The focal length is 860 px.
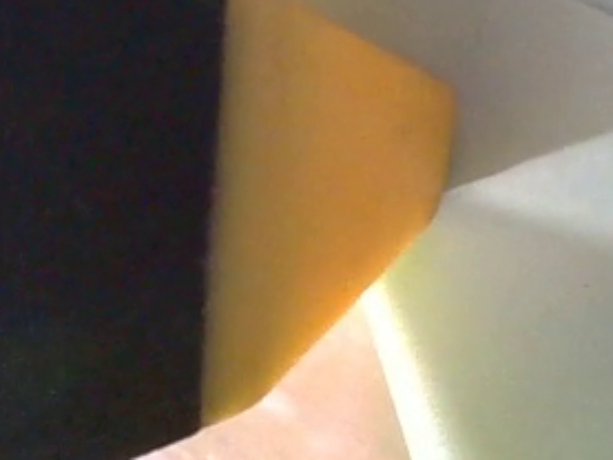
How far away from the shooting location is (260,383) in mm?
70

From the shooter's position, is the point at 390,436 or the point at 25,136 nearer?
the point at 25,136

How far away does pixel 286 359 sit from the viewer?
71 millimetres

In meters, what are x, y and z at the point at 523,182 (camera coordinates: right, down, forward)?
(0.023, -0.005, 0.090)

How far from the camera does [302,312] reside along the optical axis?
0.071 m

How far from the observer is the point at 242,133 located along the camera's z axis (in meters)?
0.061

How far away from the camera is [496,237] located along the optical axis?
9.3cm

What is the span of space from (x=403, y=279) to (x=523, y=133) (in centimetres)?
2.3

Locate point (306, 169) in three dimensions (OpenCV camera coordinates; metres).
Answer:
(0.000, -0.005, 0.066)

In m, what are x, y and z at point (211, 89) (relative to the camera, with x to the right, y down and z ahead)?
(-0.007, -0.010, 0.059)

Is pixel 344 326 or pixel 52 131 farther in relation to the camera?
pixel 344 326

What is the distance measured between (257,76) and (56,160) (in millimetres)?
15

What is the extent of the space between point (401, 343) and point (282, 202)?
1.71 inches

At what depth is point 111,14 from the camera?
0.182 ft

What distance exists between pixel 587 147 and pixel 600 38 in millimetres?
11

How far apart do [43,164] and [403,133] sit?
3.5cm

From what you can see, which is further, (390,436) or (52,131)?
(390,436)

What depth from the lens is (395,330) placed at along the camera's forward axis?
104mm

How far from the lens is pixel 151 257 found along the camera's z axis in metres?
0.062

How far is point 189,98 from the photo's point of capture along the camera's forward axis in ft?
0.193
